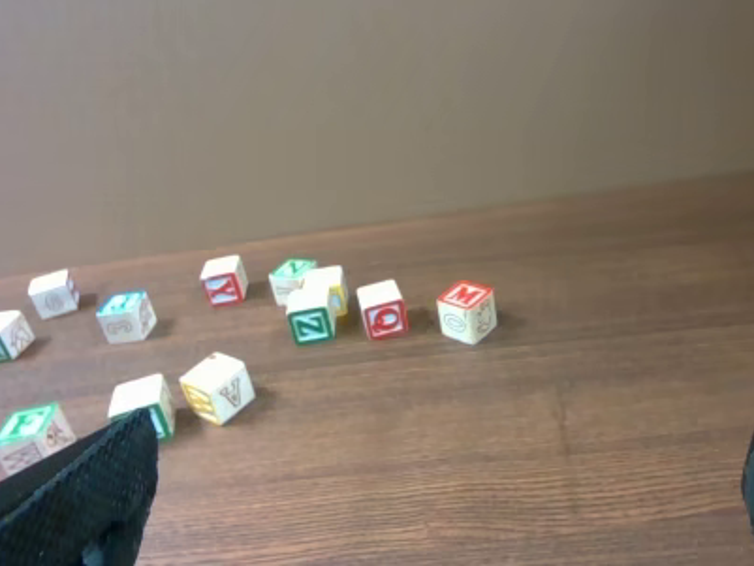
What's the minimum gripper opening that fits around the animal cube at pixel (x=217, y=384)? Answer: approximately 4 centimeters
